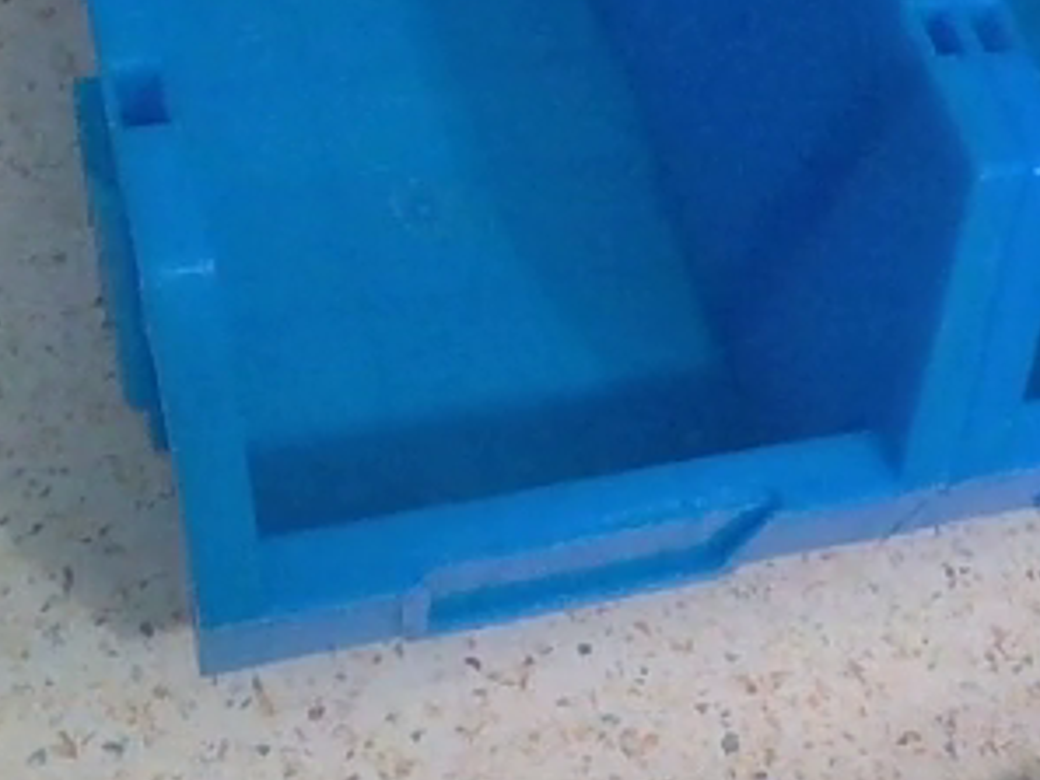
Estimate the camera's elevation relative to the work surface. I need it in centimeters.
Approximately 28.6 cm.

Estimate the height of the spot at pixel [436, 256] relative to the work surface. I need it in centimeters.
Approximately 0.0 cm.

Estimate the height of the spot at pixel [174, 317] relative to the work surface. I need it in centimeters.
Approximately 10.2 cm.

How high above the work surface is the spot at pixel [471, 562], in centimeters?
Approximately 5.0 cm.

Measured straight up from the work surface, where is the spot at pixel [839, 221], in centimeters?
Approximately 7.3 cm.

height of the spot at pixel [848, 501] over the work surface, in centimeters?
Approximately 5.2 cm.

